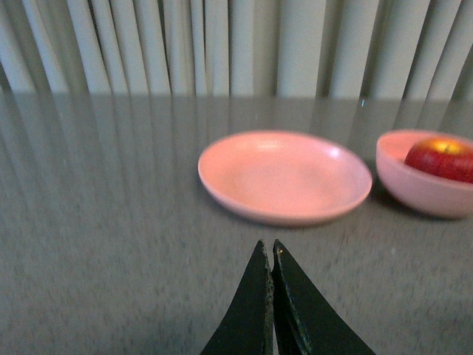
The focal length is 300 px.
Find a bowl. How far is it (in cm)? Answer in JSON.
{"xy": [437, 196], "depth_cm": 27.1}
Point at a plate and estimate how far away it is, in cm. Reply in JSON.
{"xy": [279, 177], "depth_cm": 36.3}
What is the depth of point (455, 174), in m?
0.291
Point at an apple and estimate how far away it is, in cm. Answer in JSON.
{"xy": [442, 157], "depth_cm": 30.3}
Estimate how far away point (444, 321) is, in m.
0.204
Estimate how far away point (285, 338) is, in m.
0.076
